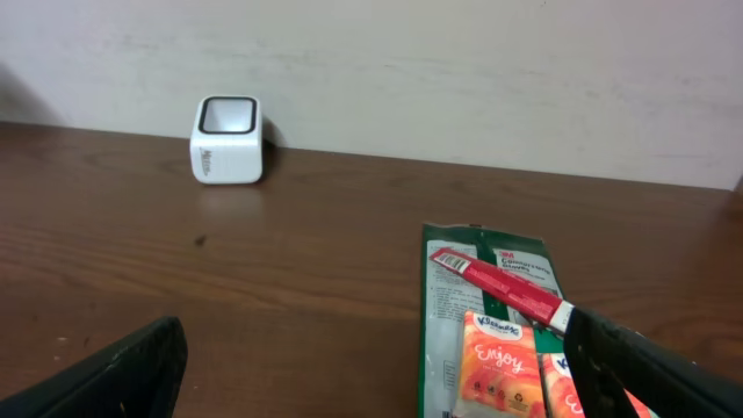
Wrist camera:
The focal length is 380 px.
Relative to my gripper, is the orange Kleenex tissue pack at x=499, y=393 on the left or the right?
Right
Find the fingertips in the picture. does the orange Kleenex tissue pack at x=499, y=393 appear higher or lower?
Lower
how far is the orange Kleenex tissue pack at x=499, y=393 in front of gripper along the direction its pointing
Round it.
About 3in
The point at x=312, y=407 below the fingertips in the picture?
Yes
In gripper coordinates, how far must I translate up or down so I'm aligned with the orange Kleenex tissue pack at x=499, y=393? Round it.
Down by 5in
